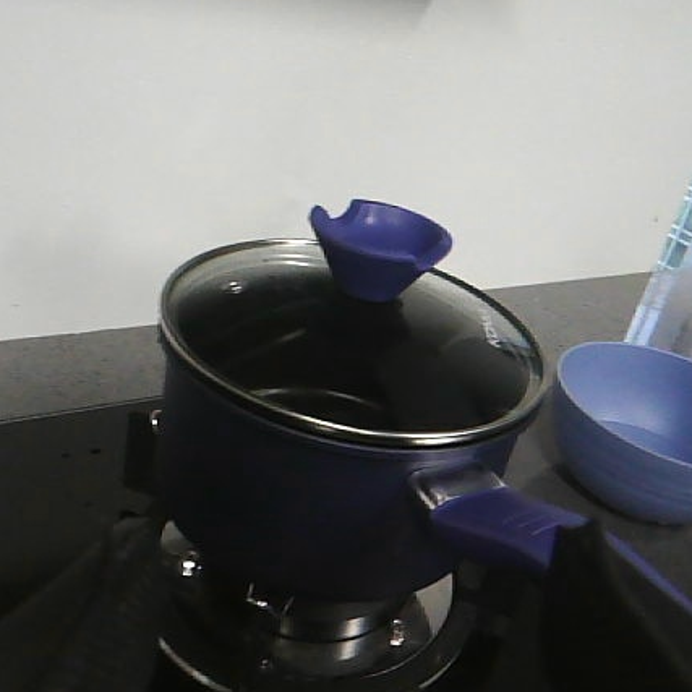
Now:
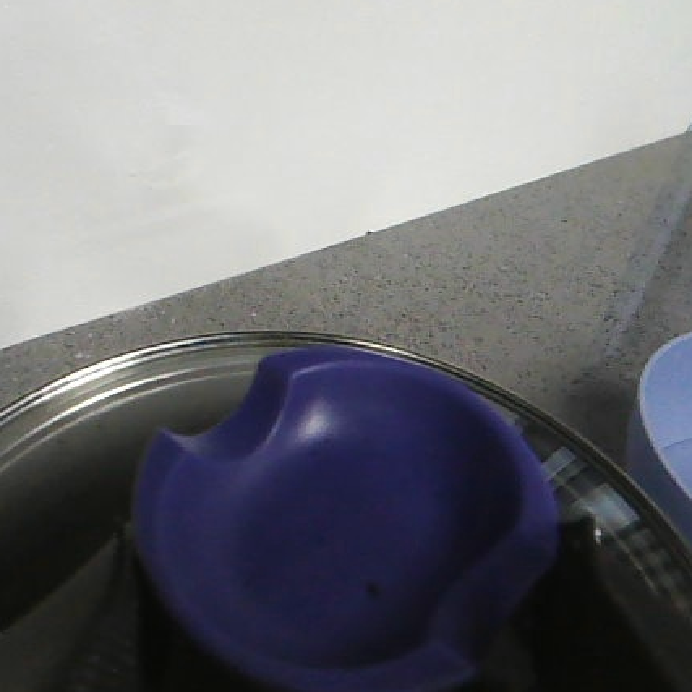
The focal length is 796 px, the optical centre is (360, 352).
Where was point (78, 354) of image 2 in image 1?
hidden
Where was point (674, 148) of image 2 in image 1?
[637, 279]
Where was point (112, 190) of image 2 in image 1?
[245, 230]
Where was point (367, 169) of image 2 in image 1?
hidden
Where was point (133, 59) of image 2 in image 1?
[272, 152]
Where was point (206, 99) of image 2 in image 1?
[309, 183]
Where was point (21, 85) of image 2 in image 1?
[211, 157]
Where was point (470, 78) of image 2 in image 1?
[479, 200]
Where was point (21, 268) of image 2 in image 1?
hidden
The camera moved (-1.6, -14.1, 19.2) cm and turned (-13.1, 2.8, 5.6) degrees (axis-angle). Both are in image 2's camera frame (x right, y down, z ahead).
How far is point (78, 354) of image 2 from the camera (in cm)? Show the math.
In image 1: hidden, so can't triangulate
Depth ≈ 39.7 cm
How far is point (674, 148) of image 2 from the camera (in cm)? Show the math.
In image 1: (637, 279)
Lens distortion: small
Corrected for the turn = (637, 279) rotated by (13.1, -2.8, -5.6) degrees = (589, 65)
Disparity in x = 589 − 674 = -85 px
Pixels from centre = 589 − 360 = 229 px
Depth = (focal length × move right − pixels from centre × move ahead) ÷ disparity = (796 × (-1.6) − 229 × 19.2) ÷ (-85) = (-1273.6 − 4396.8) ÷ (-85) = -5670.4 ÷ (-85) = 66.7 cm
